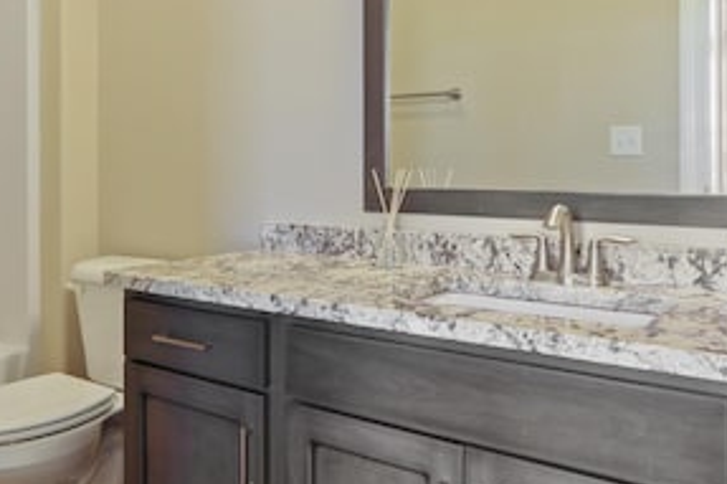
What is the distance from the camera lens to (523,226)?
6.17ft

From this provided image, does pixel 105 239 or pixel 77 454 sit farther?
pixel 105 239

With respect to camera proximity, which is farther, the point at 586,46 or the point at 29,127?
the point at 29,127

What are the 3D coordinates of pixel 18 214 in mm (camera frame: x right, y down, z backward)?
(-1203, -96, -2679)

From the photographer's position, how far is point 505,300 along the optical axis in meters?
1.72

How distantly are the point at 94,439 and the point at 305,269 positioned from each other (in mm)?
837

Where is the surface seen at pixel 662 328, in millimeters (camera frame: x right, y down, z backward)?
(450, 124, -1309)

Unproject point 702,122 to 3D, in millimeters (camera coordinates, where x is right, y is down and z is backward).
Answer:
(669, -245, -1667)

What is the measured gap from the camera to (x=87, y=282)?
8.04ft

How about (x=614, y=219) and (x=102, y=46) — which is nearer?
(x=614, y=219)

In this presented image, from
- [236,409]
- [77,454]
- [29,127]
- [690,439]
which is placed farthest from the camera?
[29,127]

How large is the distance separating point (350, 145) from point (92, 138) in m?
1.10

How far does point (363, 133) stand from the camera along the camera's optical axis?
2.06 metres

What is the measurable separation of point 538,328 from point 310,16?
1197mm

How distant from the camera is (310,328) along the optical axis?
1.53 m

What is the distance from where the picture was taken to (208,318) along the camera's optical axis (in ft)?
5.44

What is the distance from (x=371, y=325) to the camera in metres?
1.44

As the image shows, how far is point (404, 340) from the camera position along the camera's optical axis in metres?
1.42

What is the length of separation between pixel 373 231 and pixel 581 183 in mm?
528

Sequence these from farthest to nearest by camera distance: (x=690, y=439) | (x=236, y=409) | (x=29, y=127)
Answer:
(x=29, y=127) → (x=236, y=409) → (x=690, y=439)

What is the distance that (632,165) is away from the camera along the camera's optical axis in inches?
68.6

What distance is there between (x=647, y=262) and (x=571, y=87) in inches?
16.3

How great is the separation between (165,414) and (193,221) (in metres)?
0.83
